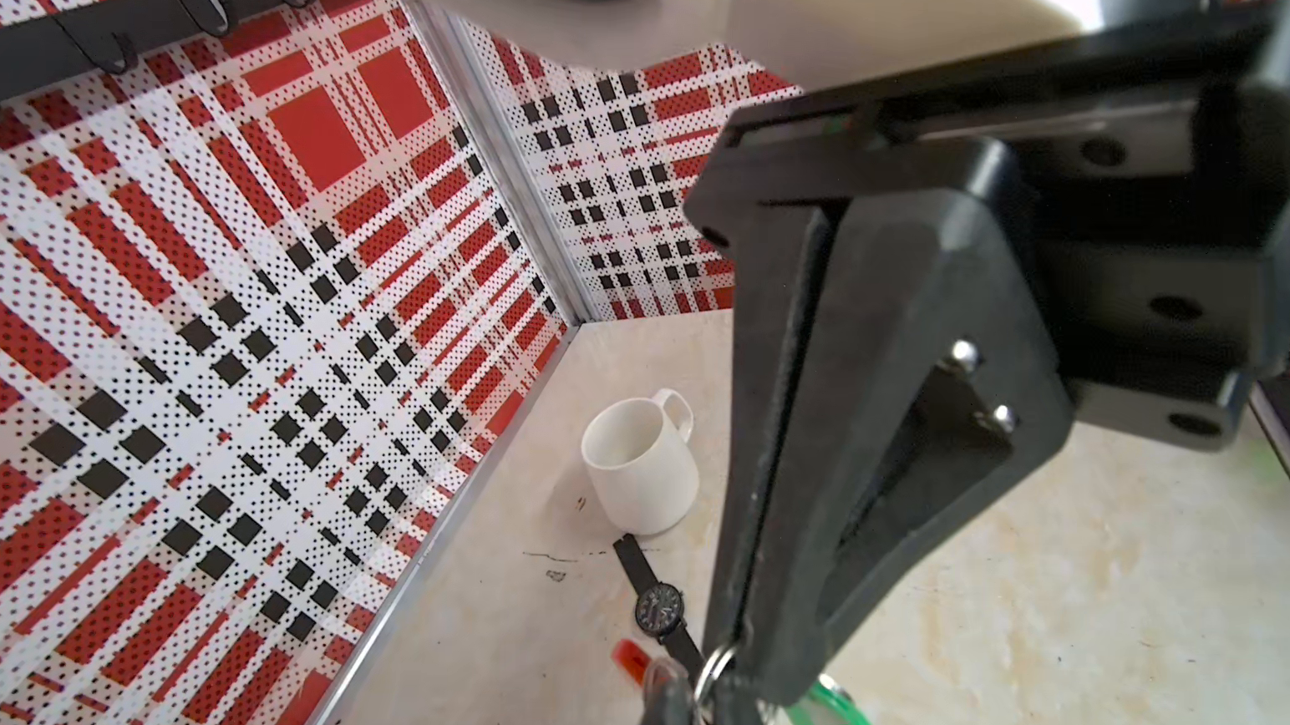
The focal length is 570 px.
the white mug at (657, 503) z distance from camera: 49 cm
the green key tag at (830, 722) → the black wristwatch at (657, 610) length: 35 cm
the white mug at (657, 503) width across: 9 cm
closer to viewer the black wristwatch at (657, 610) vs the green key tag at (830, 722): The green key tag
